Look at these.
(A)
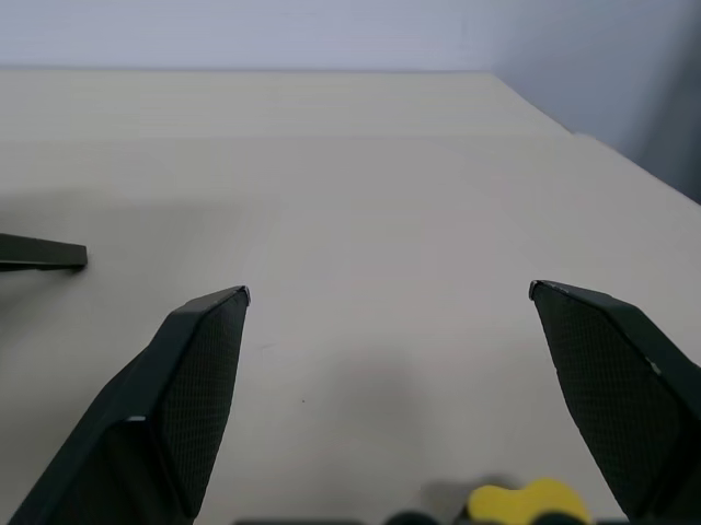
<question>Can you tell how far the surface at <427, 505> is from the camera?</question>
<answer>about 142 millimeters</answer>
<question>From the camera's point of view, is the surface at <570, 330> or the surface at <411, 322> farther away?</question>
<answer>the surface at <411, 322></answer>
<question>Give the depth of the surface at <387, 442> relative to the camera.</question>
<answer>about 163 millimeters</answer>
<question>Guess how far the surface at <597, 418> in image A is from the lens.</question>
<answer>about 78 millimeters</answer>
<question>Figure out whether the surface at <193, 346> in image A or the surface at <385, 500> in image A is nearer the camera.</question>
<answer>the surface at <193, 346> in image A</answer>
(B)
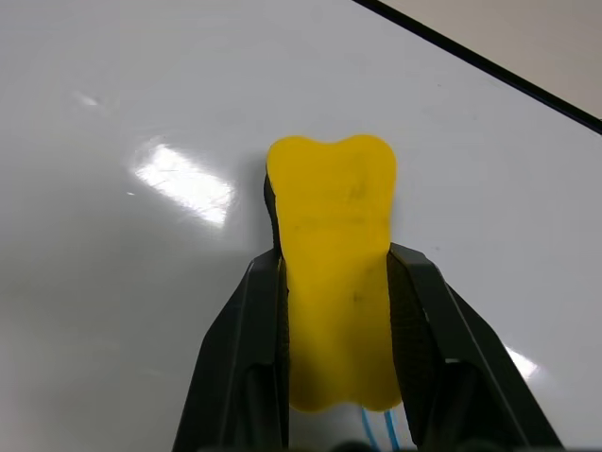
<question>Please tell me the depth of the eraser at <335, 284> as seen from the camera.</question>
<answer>about 90 millimeters</answer>
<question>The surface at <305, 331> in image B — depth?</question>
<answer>about 87 millimeters</answer>
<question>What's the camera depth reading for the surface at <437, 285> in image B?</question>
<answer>about 75 millimeters</answer>
